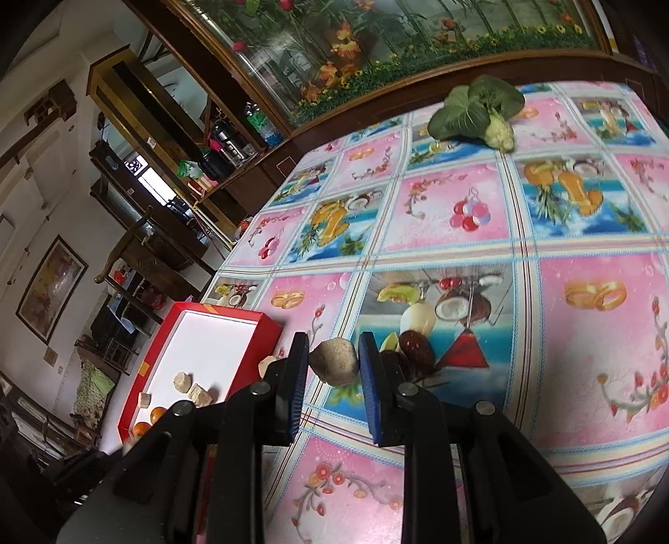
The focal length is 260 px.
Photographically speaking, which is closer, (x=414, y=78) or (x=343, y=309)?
(x=343, y=309)

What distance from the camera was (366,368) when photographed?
3.77 inches

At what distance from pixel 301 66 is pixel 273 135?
17.49 inches

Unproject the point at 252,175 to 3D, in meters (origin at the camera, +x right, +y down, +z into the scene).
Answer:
(-0.479, -0.607, 1.432)

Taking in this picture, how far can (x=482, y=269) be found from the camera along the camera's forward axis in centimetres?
16.8

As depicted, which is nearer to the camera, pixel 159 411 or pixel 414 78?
pixel 159 411

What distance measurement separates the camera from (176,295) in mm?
1079

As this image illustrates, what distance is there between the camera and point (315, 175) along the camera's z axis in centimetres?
48.3

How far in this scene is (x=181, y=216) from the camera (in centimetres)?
342.3

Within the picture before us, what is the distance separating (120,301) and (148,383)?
138.98 inches

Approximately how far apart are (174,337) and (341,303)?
32.0 cm

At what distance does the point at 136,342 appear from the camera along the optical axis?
299.9cm

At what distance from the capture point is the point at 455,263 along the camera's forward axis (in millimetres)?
187

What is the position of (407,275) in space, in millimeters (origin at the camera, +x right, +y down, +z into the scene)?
(63, 0, 209)

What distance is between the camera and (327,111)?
113.2 centimetres

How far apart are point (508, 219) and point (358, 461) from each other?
21.8cm

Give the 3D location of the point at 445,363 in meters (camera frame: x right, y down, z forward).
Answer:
(0.072, 0.055, 0.145)

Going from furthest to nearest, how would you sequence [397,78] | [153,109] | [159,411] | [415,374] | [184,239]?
[184,239] > [153,109] > [397,78] > [159,411] > [415,374]

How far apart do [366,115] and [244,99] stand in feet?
2.712

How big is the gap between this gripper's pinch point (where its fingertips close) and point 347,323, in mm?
86

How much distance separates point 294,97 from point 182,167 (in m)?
1.067

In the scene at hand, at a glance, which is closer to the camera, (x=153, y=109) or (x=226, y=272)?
(x=226, y=272)

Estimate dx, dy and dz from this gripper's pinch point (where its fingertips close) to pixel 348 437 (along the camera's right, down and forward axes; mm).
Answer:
(10, 71, 18)

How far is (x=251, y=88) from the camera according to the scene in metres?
1.090

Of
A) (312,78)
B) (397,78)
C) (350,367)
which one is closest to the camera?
(350,367)

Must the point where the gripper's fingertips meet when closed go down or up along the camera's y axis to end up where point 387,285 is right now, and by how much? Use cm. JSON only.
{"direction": "up", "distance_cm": 2.9}

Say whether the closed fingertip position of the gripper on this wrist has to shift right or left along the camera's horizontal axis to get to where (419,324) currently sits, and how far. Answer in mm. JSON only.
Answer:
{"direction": "right", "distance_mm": 61}
